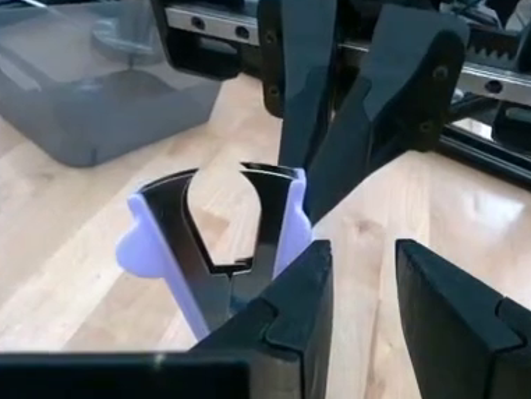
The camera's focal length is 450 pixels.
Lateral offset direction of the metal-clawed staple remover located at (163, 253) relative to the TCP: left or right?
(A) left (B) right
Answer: A
